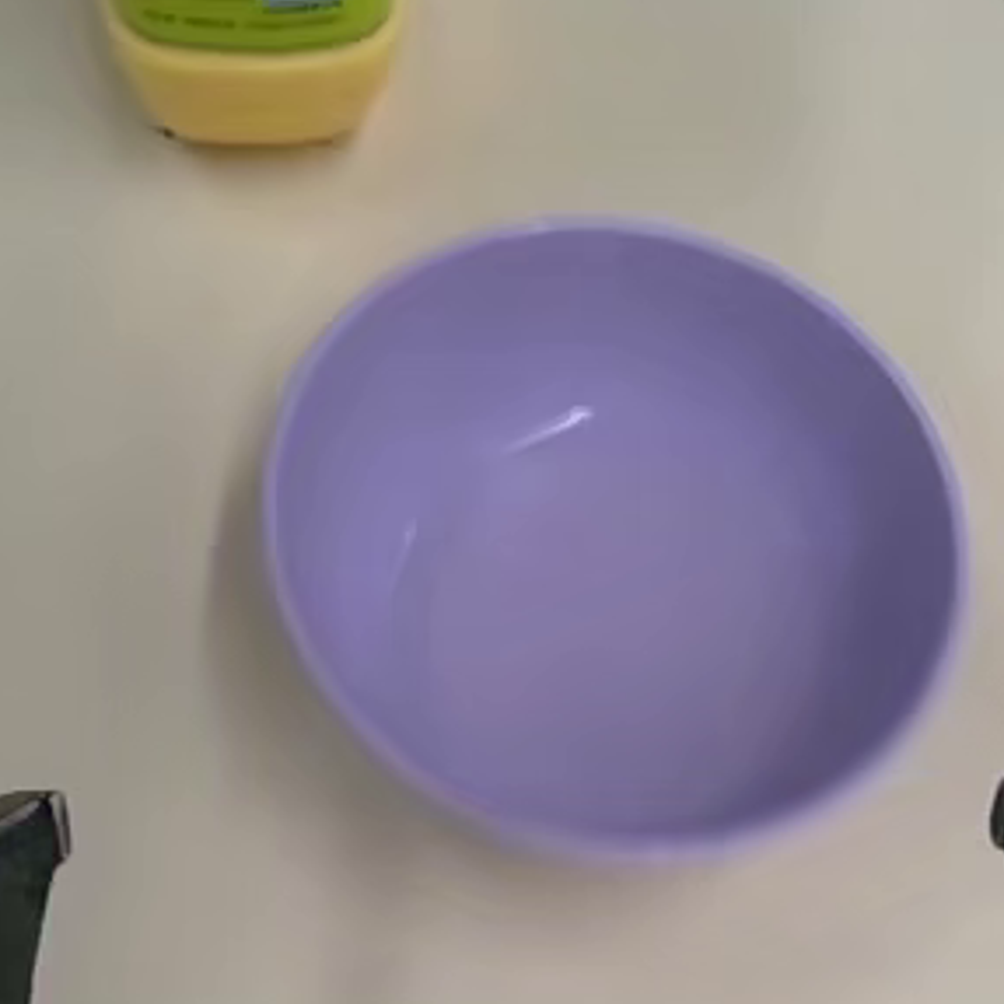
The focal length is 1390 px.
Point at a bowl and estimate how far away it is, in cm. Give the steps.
Position in the image: (610, 543)
Opposite edges: (269, 572), (959, 509)
Size in the image = √((959 − 269)² + (572 − 509)²) = 693 px
Actual size ≈ 13.2 cm
Depth = focal length × actual size ÷ size in the image = 1390 × 13.2 ÷ 693 = 26.5 cm
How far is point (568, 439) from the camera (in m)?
0.288
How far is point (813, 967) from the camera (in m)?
0.261
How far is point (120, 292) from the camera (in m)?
0.291
